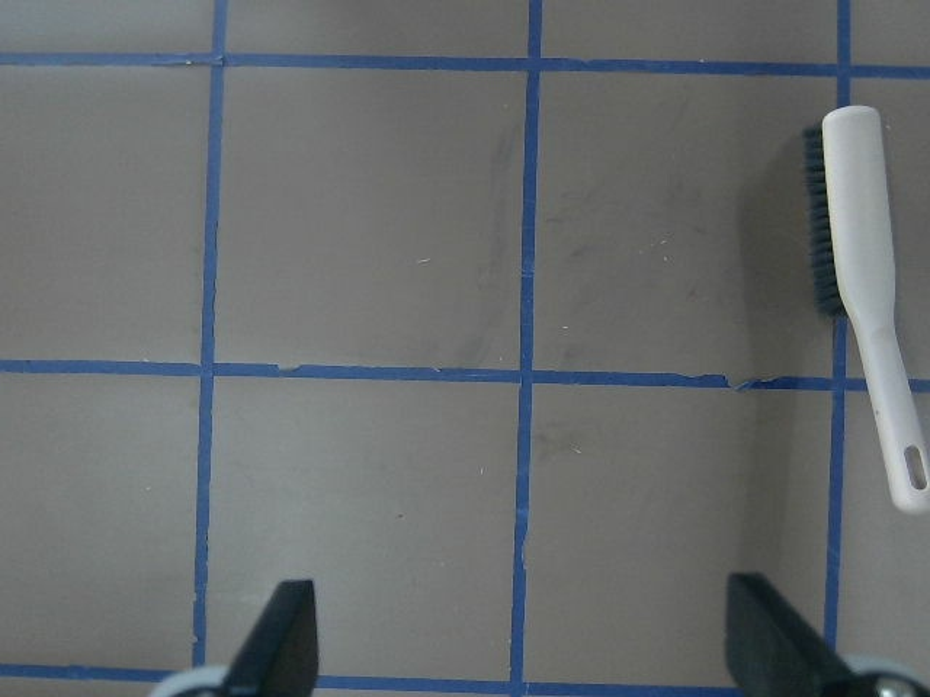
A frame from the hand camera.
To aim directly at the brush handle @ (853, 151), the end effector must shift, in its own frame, up.
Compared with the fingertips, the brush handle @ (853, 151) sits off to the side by 24.7cm to the right.
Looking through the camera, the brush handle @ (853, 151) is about 45.6cm away.
